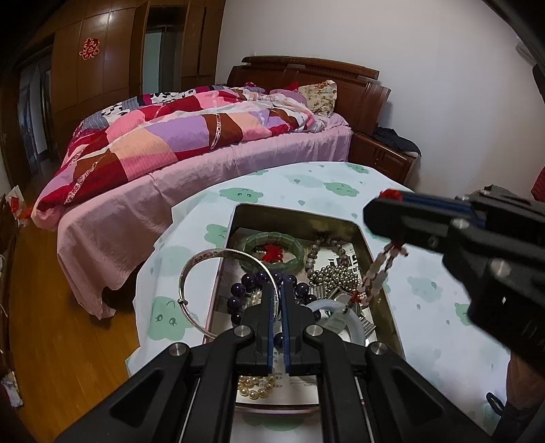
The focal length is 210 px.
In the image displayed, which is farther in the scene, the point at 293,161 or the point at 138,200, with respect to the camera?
the point at 293,161

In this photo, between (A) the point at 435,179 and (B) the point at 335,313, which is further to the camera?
(A) the point at 435,179

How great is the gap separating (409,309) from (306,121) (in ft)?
4.130

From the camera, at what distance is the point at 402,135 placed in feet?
4.730

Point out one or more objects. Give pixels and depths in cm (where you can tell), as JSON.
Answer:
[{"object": "pale bead necklace", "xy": [378, 273]}, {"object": "green bangle", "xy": [293, 244]}, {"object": "white bangle", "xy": [354, 324]}, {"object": "silver bangle", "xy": [194, 269]}, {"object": "metal tray", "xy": [363, 245], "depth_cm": 21.6}]

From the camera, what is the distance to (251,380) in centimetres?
12.8

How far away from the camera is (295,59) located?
1591 mm

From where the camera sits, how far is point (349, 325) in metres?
0.170

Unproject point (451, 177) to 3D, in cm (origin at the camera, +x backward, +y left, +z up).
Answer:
(-127.8, -152.1, 49.4)

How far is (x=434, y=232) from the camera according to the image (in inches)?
2.39

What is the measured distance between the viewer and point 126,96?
1.814 meters

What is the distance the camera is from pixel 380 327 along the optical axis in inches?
6.29

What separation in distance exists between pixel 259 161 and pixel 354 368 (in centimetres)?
94.6

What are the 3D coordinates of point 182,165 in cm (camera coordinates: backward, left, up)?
(-68.0, 33.6, 25.1)

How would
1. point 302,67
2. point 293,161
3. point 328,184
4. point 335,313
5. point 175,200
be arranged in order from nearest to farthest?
point 335,313 < point 328,184 < point 175,200 < point 293,161 < point 302,67

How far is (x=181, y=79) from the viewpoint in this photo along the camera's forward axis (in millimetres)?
2188

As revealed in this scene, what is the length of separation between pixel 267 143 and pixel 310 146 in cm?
30.9

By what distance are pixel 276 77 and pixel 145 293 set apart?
234.8cm
